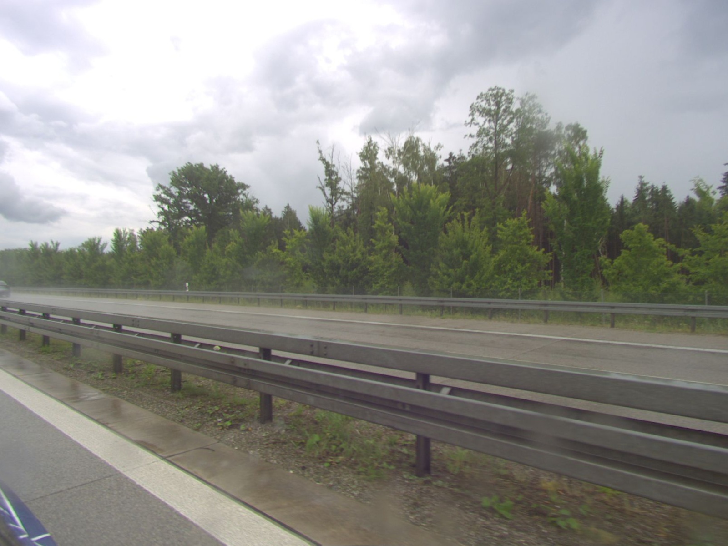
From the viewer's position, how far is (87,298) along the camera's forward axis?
42.6 m

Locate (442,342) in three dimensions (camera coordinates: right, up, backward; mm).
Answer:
(1865, -1626, -10853)

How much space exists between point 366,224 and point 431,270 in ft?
144

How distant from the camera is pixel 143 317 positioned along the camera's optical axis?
19.5m

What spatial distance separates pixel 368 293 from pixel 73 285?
44427mm

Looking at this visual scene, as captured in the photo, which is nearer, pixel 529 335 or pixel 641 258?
pixel 529 335

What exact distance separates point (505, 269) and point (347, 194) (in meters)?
38.6

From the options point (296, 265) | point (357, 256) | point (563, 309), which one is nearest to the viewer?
point (563, 309)

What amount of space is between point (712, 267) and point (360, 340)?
1220 centimetres

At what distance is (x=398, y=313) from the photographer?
64.7ft

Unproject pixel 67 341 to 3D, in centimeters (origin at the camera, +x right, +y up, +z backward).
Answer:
(-754, -168, -1154)

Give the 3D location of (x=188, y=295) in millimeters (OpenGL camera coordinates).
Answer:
(-11916, -1466, -30803)

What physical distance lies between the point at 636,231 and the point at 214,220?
227ft

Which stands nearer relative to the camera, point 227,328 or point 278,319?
point 227,328

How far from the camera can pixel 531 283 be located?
18.8 meters

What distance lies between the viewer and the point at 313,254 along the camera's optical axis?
2709cm

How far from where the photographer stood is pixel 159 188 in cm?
7153

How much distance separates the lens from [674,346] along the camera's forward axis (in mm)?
9993

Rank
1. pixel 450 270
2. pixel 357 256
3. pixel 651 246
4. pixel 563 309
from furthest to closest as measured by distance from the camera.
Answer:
pixel 357 256
pixel 450 270
pixel 651 246
pixel 563 309

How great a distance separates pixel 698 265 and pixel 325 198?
1728 inches

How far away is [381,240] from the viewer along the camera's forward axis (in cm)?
2452

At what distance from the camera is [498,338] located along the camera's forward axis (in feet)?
38.2

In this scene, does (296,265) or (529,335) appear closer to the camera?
(529,335)
